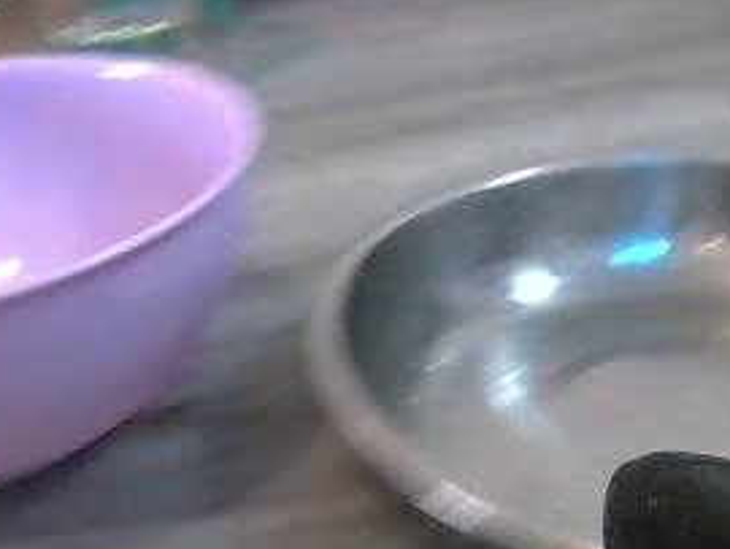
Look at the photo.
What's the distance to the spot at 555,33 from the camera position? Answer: 466 mm
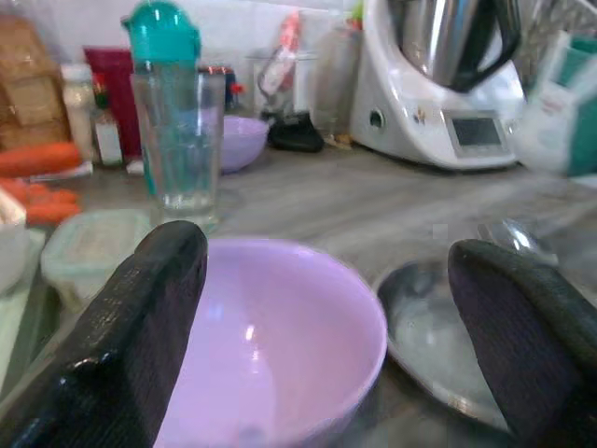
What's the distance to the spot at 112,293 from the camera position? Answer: 65 mm
